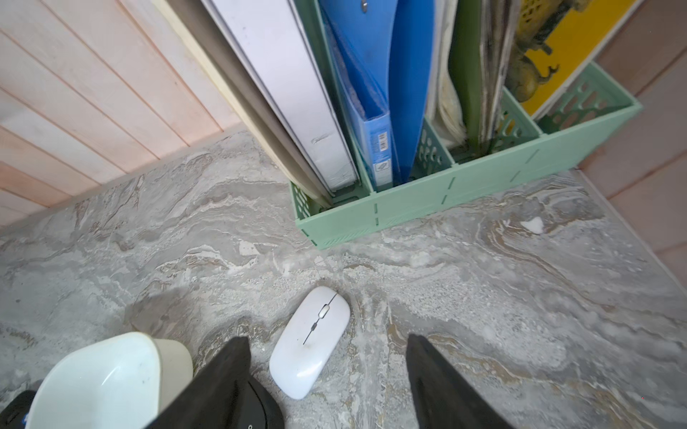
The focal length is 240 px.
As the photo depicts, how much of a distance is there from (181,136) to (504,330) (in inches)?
22.04

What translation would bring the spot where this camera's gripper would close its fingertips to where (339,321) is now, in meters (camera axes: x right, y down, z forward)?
(0.010, 0.064, 0.171)

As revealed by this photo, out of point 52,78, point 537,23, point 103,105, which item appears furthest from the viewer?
point 103,105

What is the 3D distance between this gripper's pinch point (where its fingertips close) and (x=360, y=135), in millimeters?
160

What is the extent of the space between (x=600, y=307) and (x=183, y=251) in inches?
20.33

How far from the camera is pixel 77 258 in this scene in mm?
426

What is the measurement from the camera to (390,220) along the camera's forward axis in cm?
28.8

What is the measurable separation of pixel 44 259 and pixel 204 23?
23.01 inches

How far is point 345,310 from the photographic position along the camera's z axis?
0.897 feet

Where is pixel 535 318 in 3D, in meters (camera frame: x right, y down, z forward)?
(0.210, 0.102, 0.244)

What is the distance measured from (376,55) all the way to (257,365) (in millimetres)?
323

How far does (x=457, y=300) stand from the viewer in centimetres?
26.6

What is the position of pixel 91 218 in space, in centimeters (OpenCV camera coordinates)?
(-45.5, 1.3, 45.9)

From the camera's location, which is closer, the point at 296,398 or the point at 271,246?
the point at 296,398

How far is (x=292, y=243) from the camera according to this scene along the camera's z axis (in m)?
0.339

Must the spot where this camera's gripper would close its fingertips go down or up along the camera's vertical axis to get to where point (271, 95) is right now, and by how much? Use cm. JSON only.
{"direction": "up", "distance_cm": 13.0}

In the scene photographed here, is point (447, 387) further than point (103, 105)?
No

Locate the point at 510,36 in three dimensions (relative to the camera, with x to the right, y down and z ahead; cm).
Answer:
(13.1, -11.8, 17.3)

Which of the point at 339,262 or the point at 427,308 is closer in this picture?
the point at 427,308

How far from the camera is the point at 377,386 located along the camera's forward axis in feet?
0.831

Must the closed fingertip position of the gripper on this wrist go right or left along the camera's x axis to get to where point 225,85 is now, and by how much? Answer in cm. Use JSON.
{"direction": "left", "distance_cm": 6.8}

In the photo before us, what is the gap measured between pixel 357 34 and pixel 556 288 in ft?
0.986

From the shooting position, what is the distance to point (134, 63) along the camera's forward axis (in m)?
0.346

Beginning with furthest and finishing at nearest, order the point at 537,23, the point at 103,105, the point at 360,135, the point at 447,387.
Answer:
1. the point at 103,105
2. the point at 537,23
3. the point at 360,135
4. the point at 447,387

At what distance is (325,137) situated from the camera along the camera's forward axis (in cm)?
22.5

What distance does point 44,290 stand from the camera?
416 millimetres

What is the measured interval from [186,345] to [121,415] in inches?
4.13
